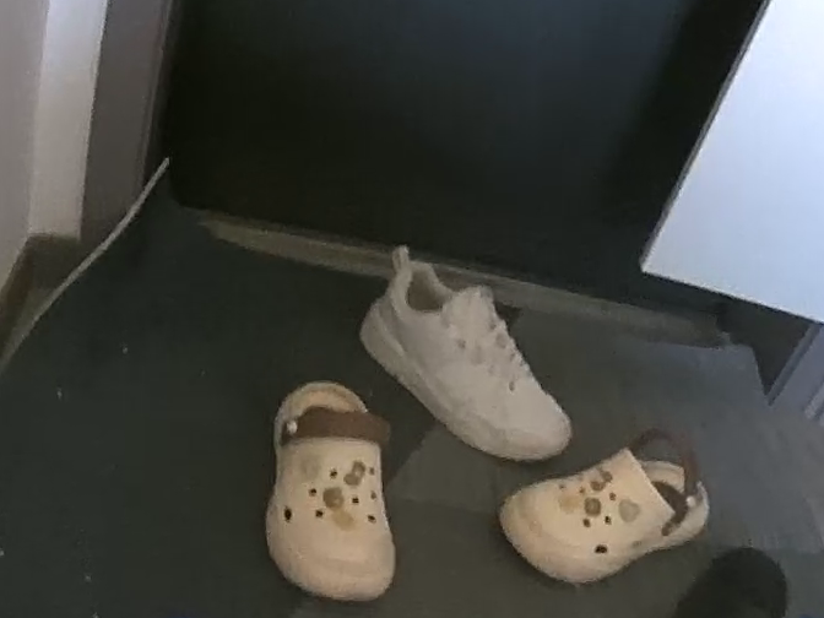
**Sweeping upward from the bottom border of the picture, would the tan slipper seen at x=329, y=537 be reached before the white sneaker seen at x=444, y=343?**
yes

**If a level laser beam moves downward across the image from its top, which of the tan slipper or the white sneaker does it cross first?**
the white sneaker

